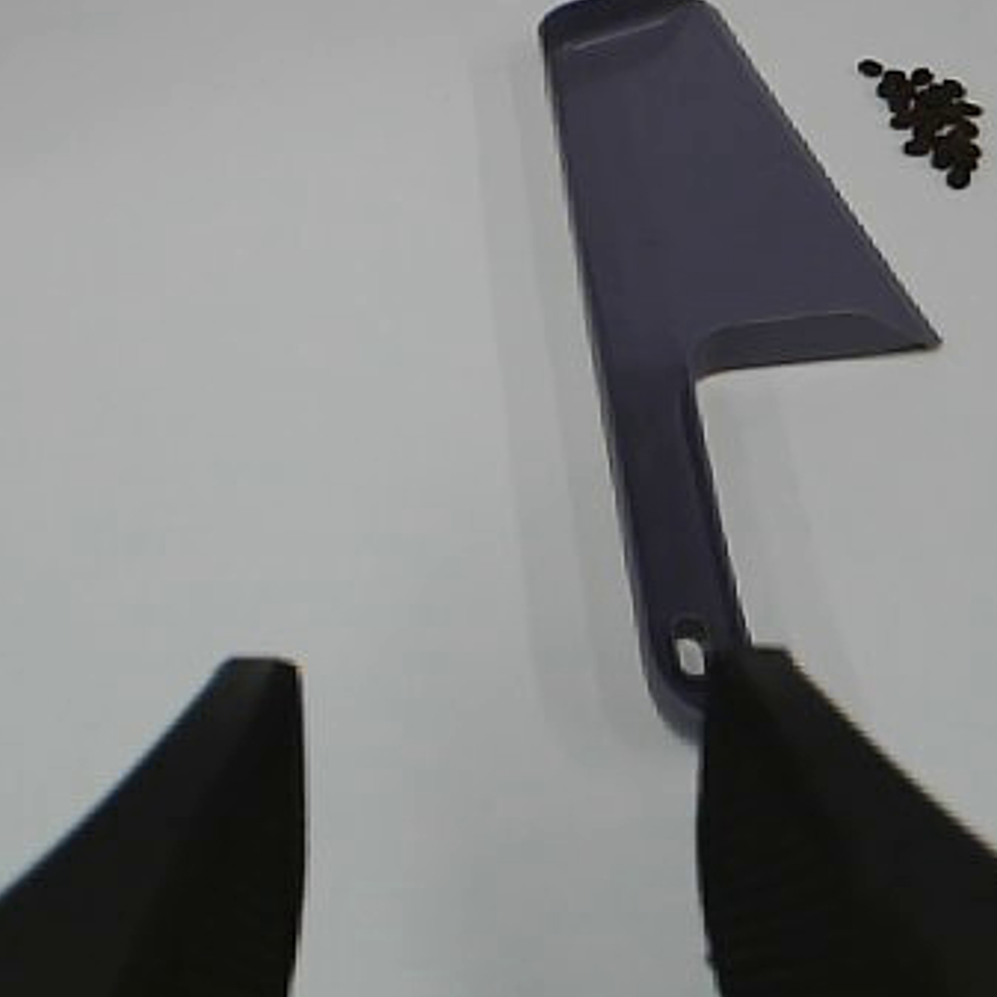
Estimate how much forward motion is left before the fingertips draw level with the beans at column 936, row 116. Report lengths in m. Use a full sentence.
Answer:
The approach depth from the fingertips to the beans at column 936, row 116 is about 0.341 m.
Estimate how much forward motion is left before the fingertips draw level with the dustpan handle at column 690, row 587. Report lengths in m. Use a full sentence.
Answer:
The approach depth from the fingertips to the dustpan handle at column 690, row 587 is about 0.205 m.
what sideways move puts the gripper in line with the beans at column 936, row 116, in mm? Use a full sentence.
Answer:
I need to move sideways to line up with the beans at column 936, row 116, and the move is 140 mm right.
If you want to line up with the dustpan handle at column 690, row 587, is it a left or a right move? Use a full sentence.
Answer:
To reach the dustpan handle at column 690, row 587, the hand has to go right.
